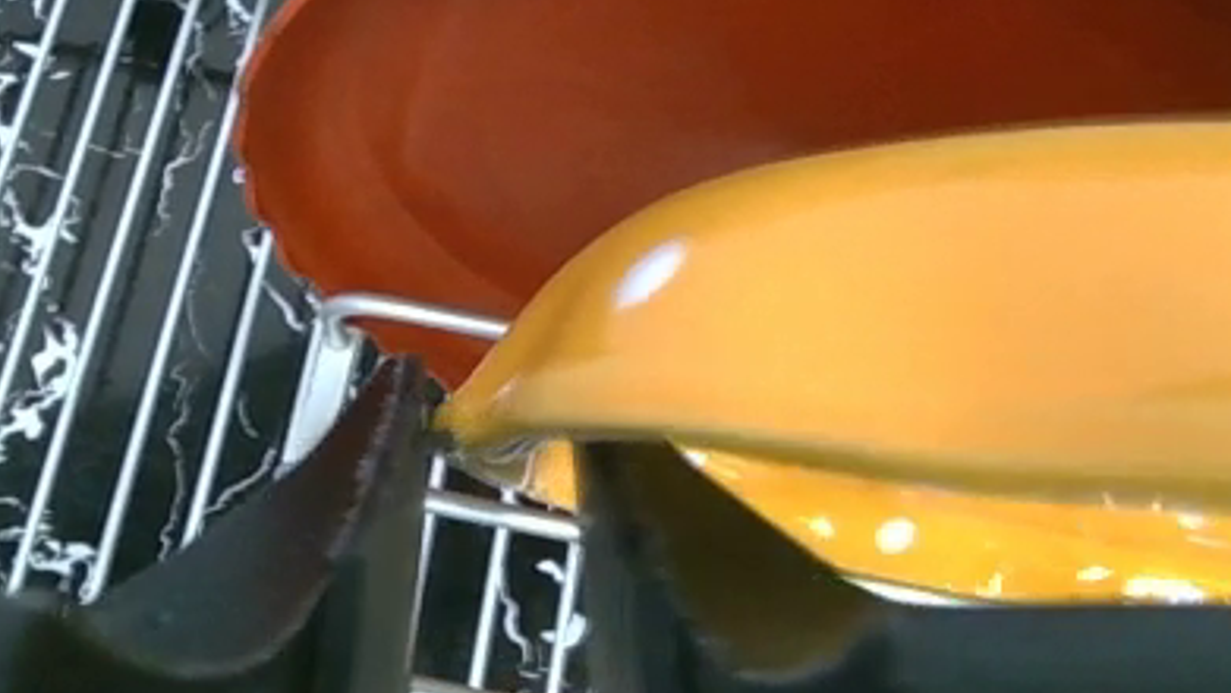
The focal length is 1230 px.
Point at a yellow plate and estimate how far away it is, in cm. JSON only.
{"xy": [1219, 319], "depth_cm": 7.1}
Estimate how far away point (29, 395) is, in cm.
42.9
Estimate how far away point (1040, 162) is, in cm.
8.1
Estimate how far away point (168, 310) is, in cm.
44.2
